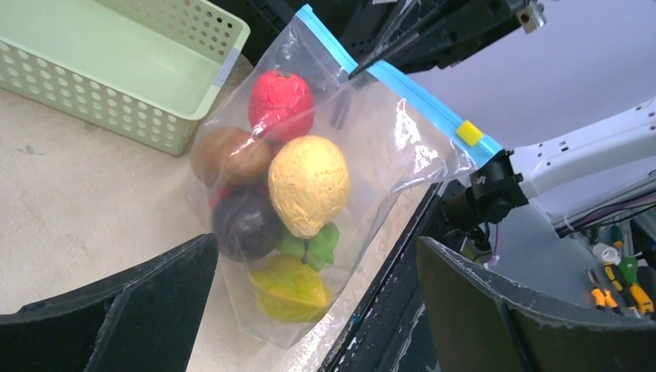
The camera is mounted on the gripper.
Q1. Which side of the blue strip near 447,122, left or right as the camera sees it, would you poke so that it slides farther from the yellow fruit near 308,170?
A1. Left

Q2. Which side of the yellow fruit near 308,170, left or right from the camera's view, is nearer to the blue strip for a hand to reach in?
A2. Right

